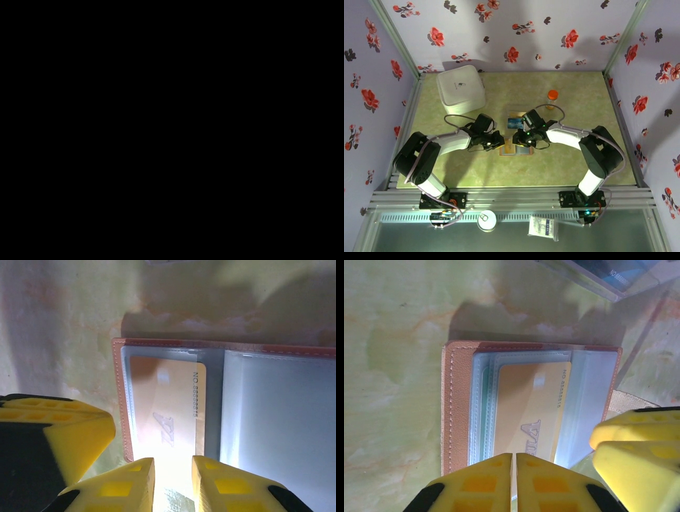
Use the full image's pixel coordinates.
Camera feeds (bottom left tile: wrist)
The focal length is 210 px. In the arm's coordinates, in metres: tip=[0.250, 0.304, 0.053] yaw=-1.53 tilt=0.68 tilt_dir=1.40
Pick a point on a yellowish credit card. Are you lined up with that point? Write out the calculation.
Yellowish credit card: at (168, 401)
Spot straight below the gripper: (202, 440)
Error right in the image ≈ -0.022 m
Error up in the image ≈ 0.019 m
Image right, in the arm's axes = (cos(yaw), sin(yaw)) = (cos(-1.53), sin(-1.53)) = (0.041, -0.999)
Image up, in the arm's axes = (-sin(yaw), cos(yaw)) = (0.999, 0.041)
Move = error right · image right + error up · image up = -0.022 · (0.041, -0.999) + 0.019 · (0.999, 0.041) = (0.018, 0.023) m
Goal = tip + move = (0.250, 0.304) + (0.018, 0.023) = (0.268, 0.327) m
Distance to move = √(0.018² + 0.023²) = 0.029 m
Lined up (within 0.02 m)? 0.029 ≥ 0.02, so no
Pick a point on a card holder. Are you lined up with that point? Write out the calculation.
Card holder: at (273, 412)
Spot straight below the gripper: (202, 440)
Error right in the image ≈ 0.033 m
Error up in the image ≈ 0.026 m
Image right, in the arm's axes = (cos(yaw), sin(yaw)) = (cos(-1.53), sin(-1.53)) = (0.041, -0.999)
Image up, in the arm's axes = (-sin(yaw), cos(yaw)) = (0.999, 0.041)
Move = error right · image right + error up · image up = 0.033 · (0.041, -0.999) + 0.026 · (0.999, 0.041) = (0.027, -0.032) m
Goal = tip + move = (0.250, 0.304) + (0.027, -0.032) = (0.277, 0.272) m
Distance to move = √(0.027² + (-0.032)²) = 0.042 m
Lined up (within 0.02 m)? 0.042 ≥ 0.02, so no
